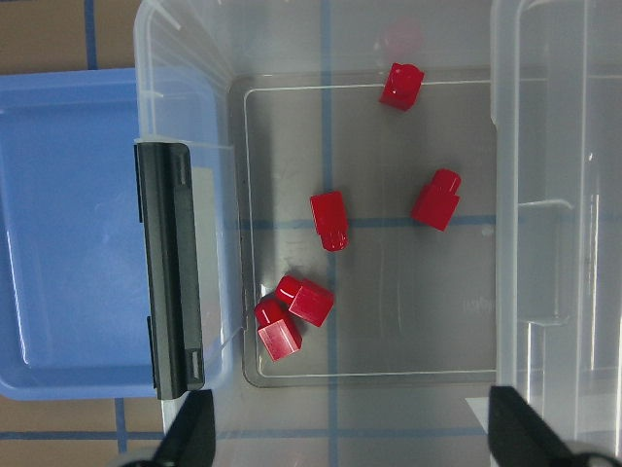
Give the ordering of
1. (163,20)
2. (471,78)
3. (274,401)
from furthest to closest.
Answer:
(274,401) → (471,78) → (163,20)

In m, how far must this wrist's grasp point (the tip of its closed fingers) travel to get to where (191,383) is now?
0.192

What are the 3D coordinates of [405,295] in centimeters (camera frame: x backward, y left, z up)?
(-47.8, -9.8, -6.3)

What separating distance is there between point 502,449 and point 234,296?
1.191 ft

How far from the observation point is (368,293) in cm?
47.8

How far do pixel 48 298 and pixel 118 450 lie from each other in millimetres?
190

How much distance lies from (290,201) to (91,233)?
0.700ft

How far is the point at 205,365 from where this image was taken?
336mm

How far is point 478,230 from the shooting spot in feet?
1.535

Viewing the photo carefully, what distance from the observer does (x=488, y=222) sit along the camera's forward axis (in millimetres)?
467

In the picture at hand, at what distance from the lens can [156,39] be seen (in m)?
0.298

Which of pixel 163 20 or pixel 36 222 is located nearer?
pixel 163 20

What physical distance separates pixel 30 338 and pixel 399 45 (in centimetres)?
48.6

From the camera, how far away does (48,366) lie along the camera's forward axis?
1.624 feet

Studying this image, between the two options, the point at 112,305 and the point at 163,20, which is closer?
the point at 163,20

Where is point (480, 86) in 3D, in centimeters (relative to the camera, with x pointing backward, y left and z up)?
(-45.0, -16.7, 14.9)

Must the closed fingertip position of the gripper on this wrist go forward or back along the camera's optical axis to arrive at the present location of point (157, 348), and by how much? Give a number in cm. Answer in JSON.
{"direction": "forward", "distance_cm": 14.9}

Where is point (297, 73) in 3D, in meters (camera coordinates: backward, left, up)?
(-0.452, 0.016, 0.162)

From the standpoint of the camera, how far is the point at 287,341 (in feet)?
1.472

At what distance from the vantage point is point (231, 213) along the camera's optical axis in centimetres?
46.5

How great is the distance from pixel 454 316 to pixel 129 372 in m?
0.355

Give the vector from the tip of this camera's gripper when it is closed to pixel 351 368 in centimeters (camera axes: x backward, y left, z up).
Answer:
(-32.8, -2.8, -8.6)

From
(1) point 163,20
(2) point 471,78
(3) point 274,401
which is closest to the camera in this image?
(1) point 163,20

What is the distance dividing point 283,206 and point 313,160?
5.7 centimetres

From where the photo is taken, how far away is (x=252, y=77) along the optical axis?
455 millimetres

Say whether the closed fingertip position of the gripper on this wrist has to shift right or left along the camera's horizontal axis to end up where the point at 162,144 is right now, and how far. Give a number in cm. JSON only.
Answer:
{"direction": "left", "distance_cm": 11.2}
